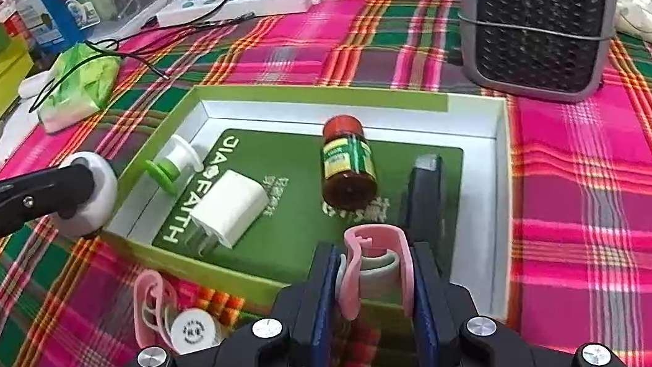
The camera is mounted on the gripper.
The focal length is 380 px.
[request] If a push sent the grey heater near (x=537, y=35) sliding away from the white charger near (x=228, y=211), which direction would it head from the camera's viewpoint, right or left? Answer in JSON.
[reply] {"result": "right"}
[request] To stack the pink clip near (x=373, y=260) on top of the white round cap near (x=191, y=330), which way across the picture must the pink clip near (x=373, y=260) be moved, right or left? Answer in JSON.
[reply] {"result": "left"}
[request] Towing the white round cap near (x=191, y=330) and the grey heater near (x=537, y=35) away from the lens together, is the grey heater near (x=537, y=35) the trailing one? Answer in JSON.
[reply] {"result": "no"}
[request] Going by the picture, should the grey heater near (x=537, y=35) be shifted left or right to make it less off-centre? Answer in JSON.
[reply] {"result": "left"}
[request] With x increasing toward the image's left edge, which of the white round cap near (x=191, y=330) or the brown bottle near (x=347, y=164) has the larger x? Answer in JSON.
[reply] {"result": "the white round cap"}
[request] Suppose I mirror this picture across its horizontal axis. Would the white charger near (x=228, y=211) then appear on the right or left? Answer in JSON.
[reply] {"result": "left"}
